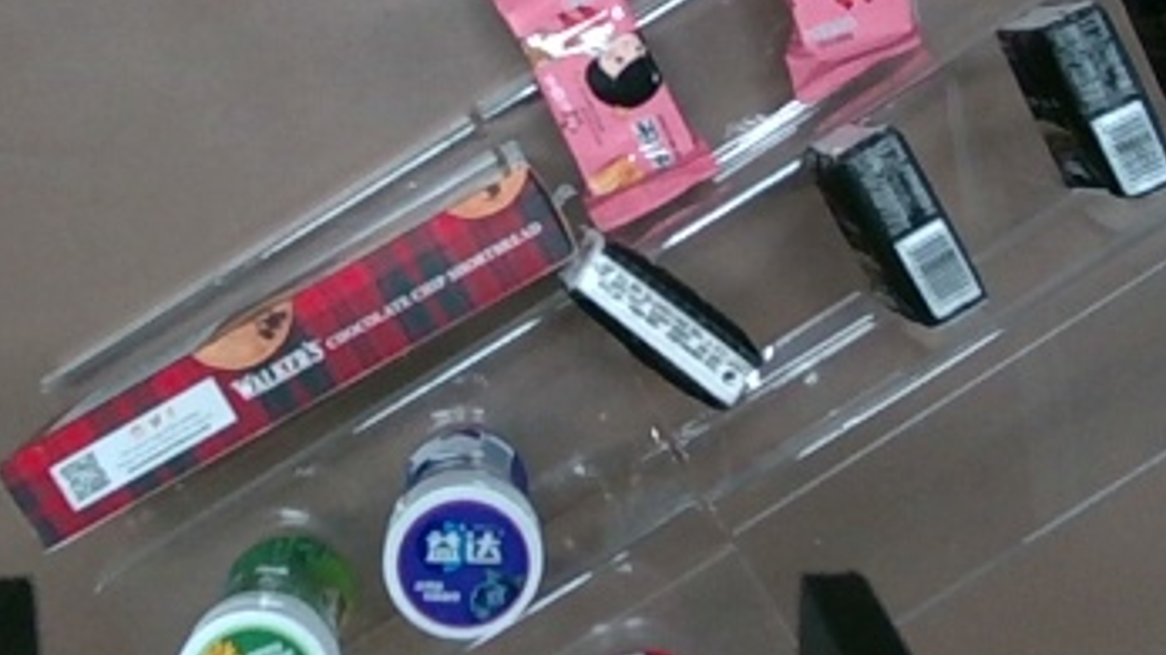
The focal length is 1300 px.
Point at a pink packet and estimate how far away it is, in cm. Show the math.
Position in the image: (636, 149)
Edge pixels: (549, 99), (647, 48)
Span in the image = √((647 − 549)² + (99 − 48)²) = 110 px
Real span ≈ 4.6 cm
Distance = focal length × real span / span in the image = 1300 × 4.6 / 110 = 54.4 cm
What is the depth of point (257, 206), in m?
0.61
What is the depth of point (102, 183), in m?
0.61
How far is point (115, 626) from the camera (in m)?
0.61
